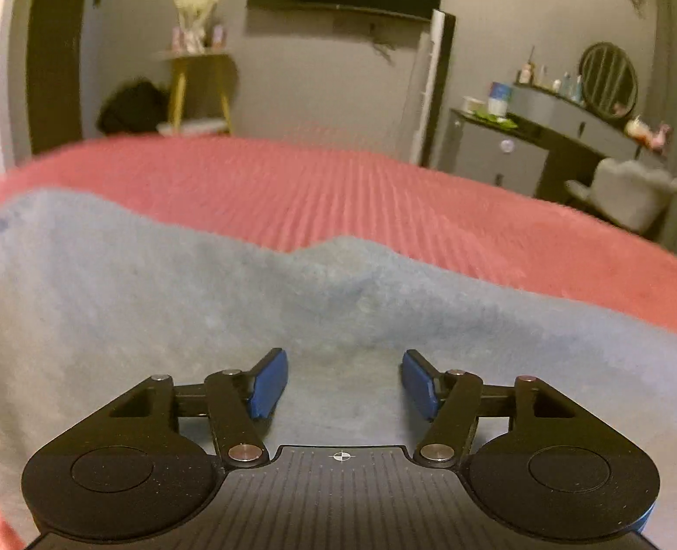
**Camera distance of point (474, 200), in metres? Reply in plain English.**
Point (474, 200) lies at roughly 0.417 meters from the camera.

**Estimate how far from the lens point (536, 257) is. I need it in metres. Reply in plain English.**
In camera coordinates, point (536, 257) has a depth of 0.317 meters.

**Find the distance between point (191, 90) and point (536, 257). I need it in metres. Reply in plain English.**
The distance separating point (191, 90) and point (536, 257) is roughly 1.939 meters.

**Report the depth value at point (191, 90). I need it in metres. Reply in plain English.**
The estimated depth of point (191, 90) from the camera is 1.553 meters.

